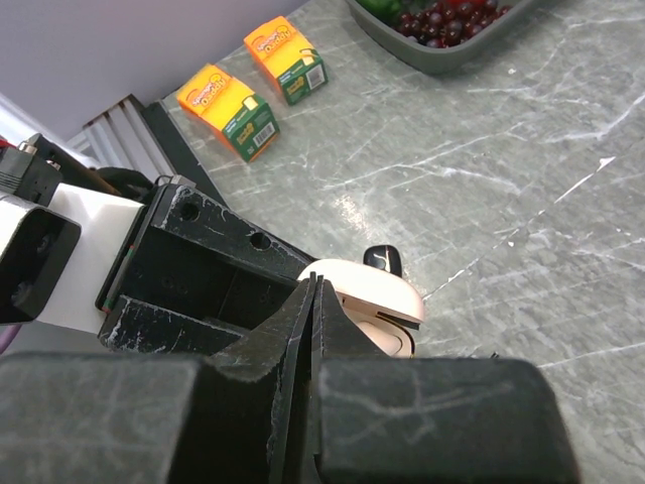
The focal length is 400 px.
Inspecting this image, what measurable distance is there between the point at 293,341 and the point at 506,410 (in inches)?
2.41

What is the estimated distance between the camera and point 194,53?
26.07 inches

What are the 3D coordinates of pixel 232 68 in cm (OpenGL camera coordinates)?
(-16.0, 28.1, -64.6)

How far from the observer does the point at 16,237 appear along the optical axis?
12.6 cm

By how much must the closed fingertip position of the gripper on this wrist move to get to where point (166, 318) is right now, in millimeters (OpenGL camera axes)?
(-61, -14, -12)

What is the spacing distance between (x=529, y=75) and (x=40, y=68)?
0.683 meters

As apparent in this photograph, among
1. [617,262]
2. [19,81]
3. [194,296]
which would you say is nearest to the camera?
[194,296]

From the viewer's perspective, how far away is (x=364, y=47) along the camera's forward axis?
611 millimetres

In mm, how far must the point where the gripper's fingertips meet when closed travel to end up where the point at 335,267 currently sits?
12

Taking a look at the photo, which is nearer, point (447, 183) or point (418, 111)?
point (447, 183)

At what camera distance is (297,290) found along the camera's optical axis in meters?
0.131

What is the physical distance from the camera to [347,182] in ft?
1.765

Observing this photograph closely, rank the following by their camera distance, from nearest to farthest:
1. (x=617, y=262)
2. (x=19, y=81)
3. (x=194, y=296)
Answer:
(x=194, y=296) < (x=617, y=262) < (x=19, y=81)

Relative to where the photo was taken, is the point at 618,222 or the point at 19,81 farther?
the point at 19,81

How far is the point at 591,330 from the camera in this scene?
42.7 cm

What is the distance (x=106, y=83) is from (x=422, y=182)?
512mm

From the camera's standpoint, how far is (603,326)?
1.397ft

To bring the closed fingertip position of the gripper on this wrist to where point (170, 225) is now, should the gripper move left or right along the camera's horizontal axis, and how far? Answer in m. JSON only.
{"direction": "left", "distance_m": 0.060}

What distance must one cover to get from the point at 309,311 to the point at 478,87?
21.46 inches

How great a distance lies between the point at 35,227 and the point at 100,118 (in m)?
0.622

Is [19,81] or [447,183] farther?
[19,81]

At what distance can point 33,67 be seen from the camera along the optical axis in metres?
0.543

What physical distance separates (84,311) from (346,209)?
0.387 metres

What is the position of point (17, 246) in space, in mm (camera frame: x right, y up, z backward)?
(-102, -2, -127)

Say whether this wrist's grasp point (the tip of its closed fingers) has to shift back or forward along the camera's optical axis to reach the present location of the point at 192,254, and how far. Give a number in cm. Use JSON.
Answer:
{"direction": "forward", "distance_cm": 3.3}

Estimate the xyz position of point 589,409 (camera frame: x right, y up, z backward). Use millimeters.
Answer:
(266, -175, -402)

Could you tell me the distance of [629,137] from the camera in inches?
19.38
